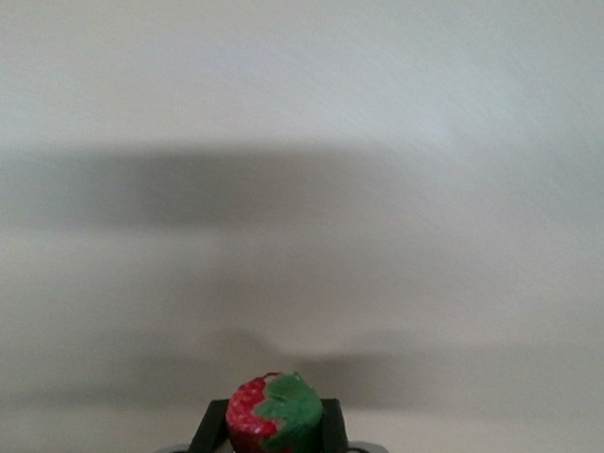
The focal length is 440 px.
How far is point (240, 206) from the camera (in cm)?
16.9
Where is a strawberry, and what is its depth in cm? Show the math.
Location: (274, 410)
Opposite edges: (226, 423), (319, 426)
Apparent size = sqrt((319 - 226)^2 + (426 - 423)^2) = 93 px
Actual size ≈ 2.9 cm
Depth = focal length * actual size / apparent size = 440 * 2.9 / 93 = 13.7 cm
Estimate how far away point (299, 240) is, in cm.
17.1
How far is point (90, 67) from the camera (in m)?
0.16
